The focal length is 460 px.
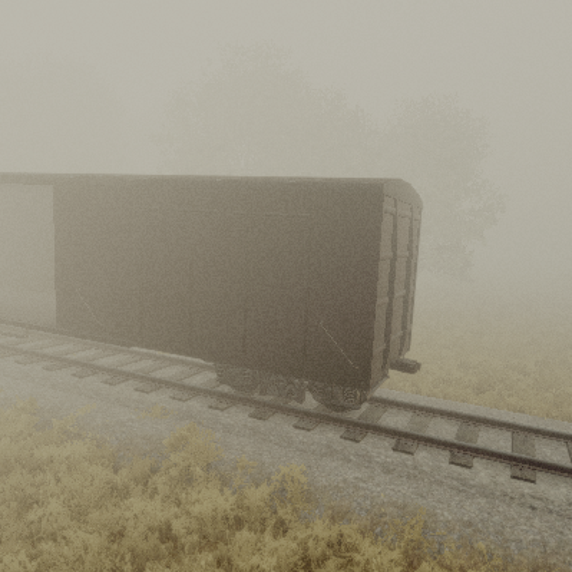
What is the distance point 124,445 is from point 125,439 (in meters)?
0.16

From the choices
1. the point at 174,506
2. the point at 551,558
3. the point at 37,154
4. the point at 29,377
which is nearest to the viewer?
the point at 551,558

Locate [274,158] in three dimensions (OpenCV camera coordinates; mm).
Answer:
(-638, -8857, 32311)

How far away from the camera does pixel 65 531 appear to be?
6.25 m

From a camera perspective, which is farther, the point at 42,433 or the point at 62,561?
the point at 42,433

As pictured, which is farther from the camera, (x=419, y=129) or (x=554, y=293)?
(x=554, y=293)

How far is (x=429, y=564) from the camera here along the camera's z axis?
6117 millimetres

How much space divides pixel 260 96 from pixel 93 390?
25.6 m

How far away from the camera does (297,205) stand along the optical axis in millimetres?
8530

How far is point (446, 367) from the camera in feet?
47.7

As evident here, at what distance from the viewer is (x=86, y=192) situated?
10917mm

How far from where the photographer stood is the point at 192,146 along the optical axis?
33.3 metres

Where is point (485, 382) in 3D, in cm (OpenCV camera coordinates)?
(614, 294, 1342)

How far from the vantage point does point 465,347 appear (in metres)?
17.3

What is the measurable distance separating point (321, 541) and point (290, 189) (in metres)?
5.78

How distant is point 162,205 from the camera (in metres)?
9.99

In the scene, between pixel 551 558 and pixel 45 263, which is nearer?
pixel 551 558

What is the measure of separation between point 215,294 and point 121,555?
4.85 meters

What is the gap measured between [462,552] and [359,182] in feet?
19.4

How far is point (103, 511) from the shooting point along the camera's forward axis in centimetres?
709

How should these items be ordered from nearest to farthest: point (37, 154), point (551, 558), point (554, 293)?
point (551, 558) → point (554, 293) → point (37, 154)
